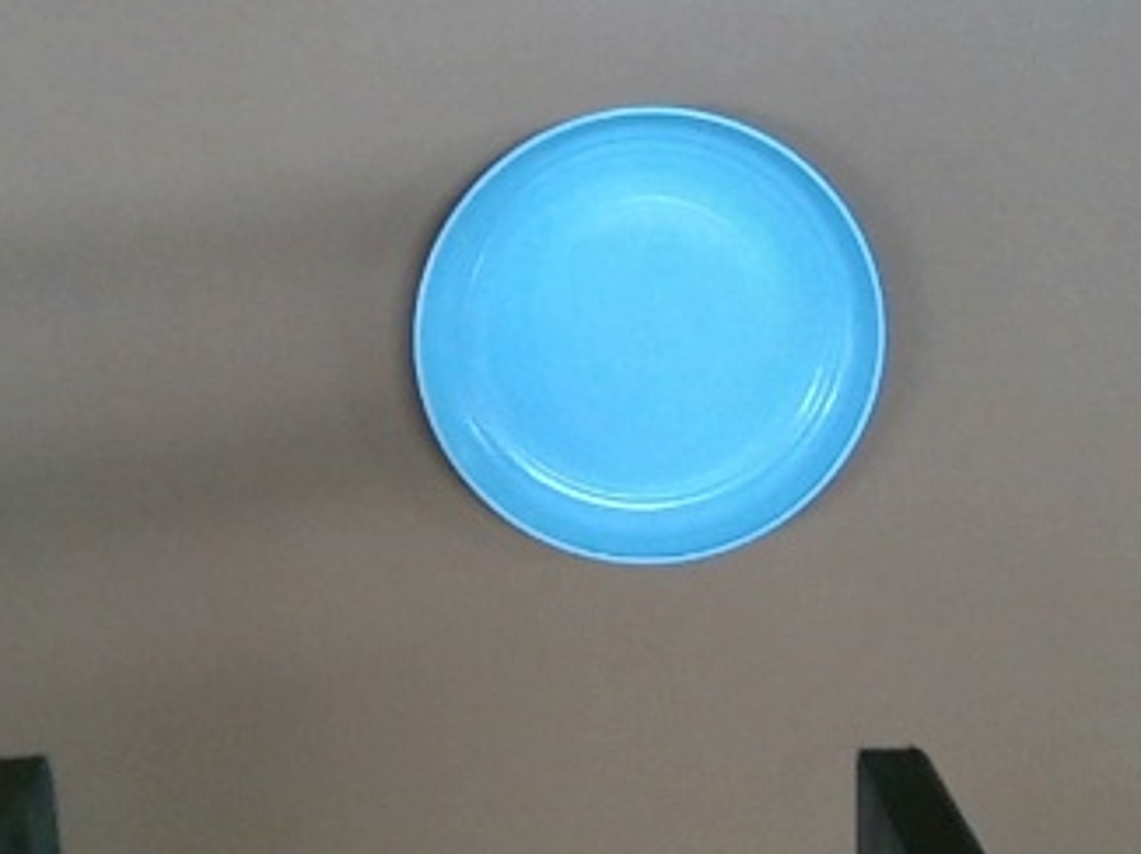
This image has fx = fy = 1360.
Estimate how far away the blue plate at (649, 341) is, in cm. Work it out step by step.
Actual span ≈ 19.8 cm
Opposite edges: (483, 501), (813, 172)
Span in the image = √((813 - 483)² + (501 - 172)²) = 466 px
Distance = focal length · actual span / span in the image = 1360 · 19.8 / 466 = 57.8 cm
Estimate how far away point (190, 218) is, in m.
0.58
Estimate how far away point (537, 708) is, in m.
0.63
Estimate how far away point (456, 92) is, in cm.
57.1
